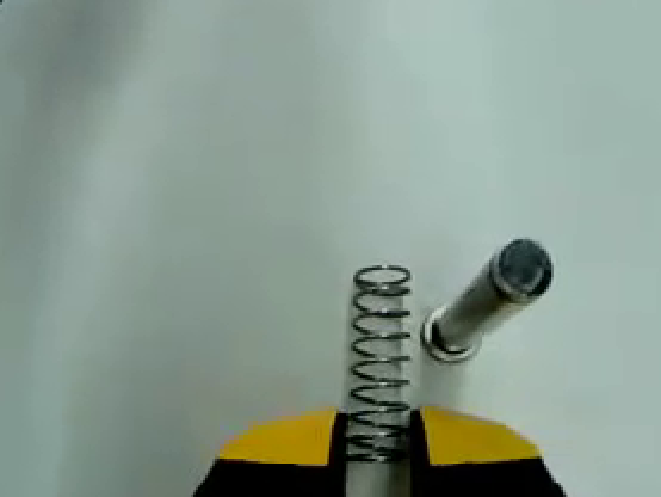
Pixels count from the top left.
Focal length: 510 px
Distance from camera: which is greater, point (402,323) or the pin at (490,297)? point (402,323)
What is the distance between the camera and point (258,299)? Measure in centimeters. 14.1
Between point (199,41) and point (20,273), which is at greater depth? point (199,41)
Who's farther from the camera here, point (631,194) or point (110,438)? point (631,194)
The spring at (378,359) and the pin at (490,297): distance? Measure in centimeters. 5.3
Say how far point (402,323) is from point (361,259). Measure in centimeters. 2.2
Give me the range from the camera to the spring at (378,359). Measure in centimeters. 13.4
